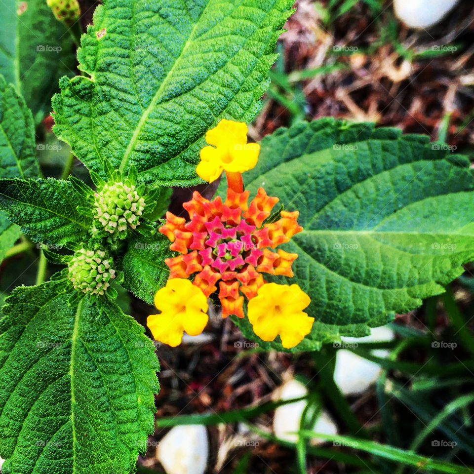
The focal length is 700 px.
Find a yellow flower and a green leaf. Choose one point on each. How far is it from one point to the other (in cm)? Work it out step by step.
Yellow flower: at (178, 312), depth ≈ 11.3 cm
Green leaf: at (146, 265), depth ≈ 12.2 cm
Offset in the image plane ≈ 1.0 cm
Depth offset = 12.2 - 11.3 = 0.9 cm
Straight-line distance = sqrt(offset in the image plane^2 + depth offset^2) = sqrt(1.0^2 + 0.9^2) = 1.3 cm
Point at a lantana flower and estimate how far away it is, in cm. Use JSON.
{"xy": [235, 248], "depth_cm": 11.5}
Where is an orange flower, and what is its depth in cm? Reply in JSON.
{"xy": [230, 246], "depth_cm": 11.5}
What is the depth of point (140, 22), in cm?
12.7
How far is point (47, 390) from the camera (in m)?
0.122
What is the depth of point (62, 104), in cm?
12.5
